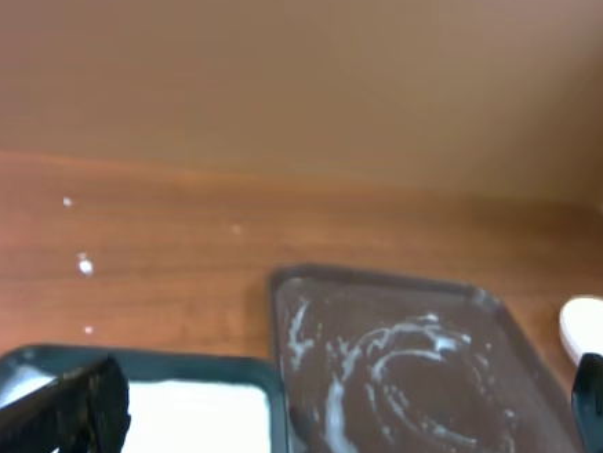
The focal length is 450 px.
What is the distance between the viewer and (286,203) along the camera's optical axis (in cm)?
63.3

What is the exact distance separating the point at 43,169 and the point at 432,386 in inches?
19.79

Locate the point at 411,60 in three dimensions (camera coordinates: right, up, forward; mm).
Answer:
(163, 245, 642)

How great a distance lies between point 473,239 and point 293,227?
11.68 inches

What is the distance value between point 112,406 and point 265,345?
322mm

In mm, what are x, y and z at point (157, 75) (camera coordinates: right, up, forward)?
(-175, 187, 572)

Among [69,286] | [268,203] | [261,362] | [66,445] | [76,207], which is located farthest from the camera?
[268,203]

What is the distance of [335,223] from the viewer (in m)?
0.621

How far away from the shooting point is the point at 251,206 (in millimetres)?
608

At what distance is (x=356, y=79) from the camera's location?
0.639 meters

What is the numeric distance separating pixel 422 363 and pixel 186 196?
353 millimetres

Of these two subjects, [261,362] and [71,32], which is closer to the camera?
[261,362]

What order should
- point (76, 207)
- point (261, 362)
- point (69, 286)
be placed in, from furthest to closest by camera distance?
point (76, 207) > point (69, 286) > point (261, 362)

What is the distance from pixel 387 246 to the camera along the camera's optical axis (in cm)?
60.3

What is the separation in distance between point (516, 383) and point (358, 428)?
0.192 m

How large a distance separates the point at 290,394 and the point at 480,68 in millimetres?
576

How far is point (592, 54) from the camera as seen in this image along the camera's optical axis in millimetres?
716

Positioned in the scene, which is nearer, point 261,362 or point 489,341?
point 261,362

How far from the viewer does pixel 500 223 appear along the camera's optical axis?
757 millimetres

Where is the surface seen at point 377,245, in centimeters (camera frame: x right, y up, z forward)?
(10.4, -2.5, 60.1)

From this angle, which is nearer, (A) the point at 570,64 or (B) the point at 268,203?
(B) the point at 268,203

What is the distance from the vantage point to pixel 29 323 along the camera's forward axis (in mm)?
378

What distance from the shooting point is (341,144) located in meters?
0.699
